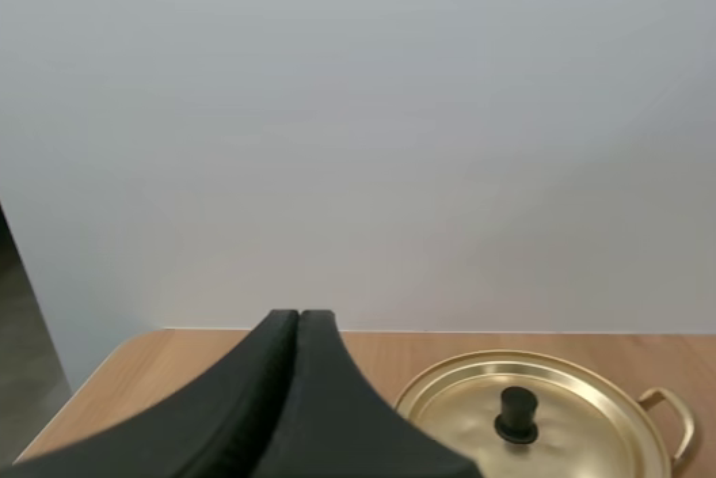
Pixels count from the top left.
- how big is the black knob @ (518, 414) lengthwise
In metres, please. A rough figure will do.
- Estimated 0.03 m.
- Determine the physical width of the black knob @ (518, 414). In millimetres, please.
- Approximately 24 mm.
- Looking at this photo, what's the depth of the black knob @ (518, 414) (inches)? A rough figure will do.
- About 12 in.
